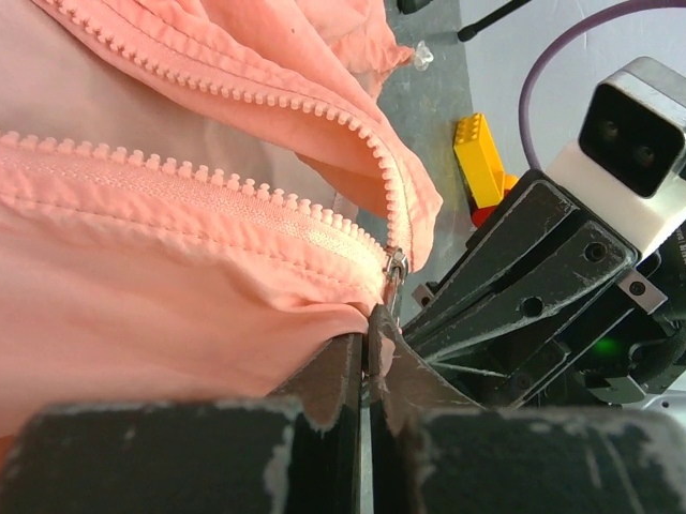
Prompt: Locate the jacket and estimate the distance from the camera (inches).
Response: (125, 269), 4.5 inches

